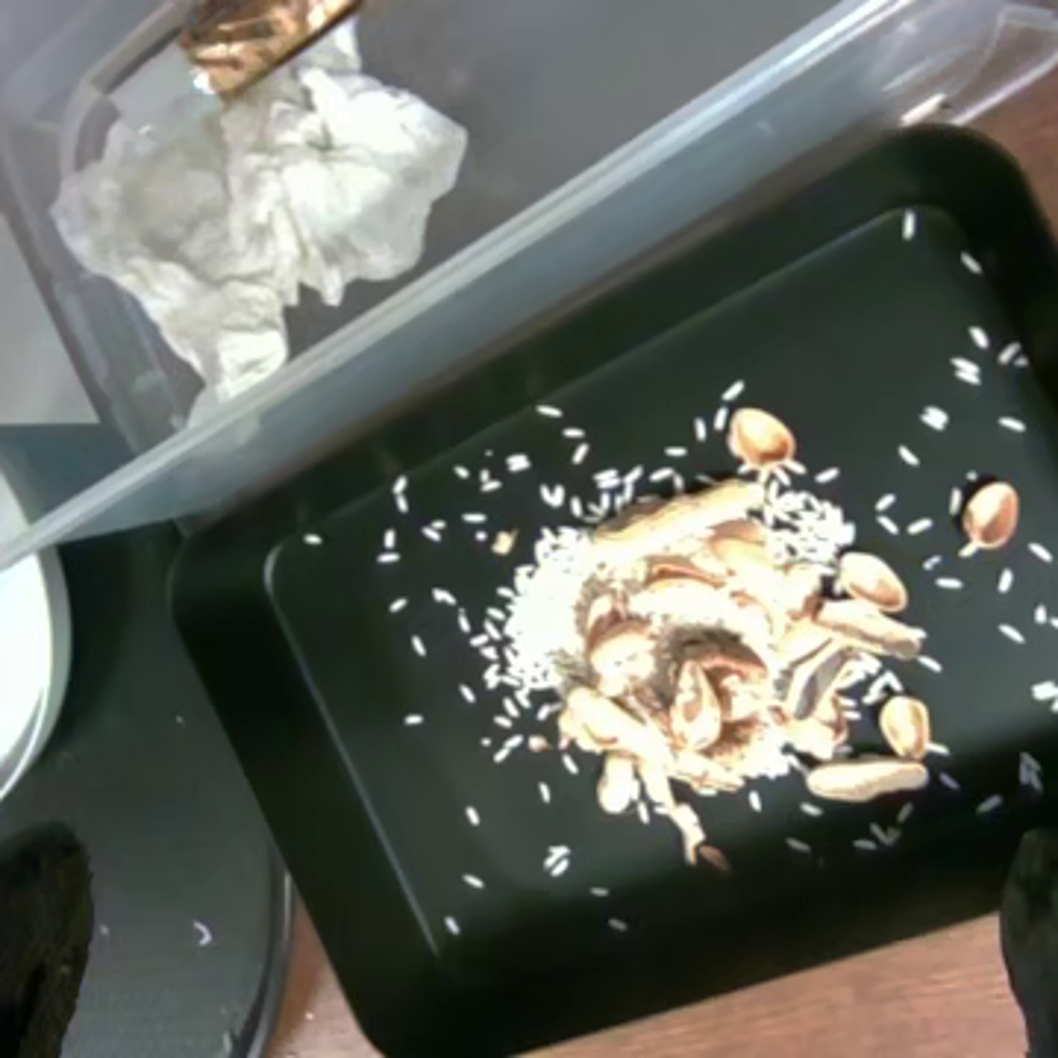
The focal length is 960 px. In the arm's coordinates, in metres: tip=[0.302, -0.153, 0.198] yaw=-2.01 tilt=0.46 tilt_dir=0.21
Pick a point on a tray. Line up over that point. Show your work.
Tray: pixel (891, 274)
Where the gripper would land: (737, 604)
Gap right in the picture ≈ 0.041 m
Gap up in the picture ≈ 0.096 m
Picture right, in the arm's axes = (cos(yaw), sin(yaw)) = (cos(-2.01), sin(-2.01)) = (-0.425, -0.905)
Picture up, in the arm's axes = (-sin(yaw), cos(yaw)) = (0.905, -0.425)
Move = gap right * picture right + gap up * picture up = 0.041 * (-0.425, -0.905) + 0.096 * (0.905, -0.425) = (0.069, -0.078) m
Goal = tip + move = (0.302, -0.153) + (0.069, -0.078) = (0.371, -0.231) m
Length of the move = sqrt(0.069^2 + (-0.078)^2) = 0.104 m
Lined up before the move (within 0.02 m)? 0.104 >= 0.02, so no
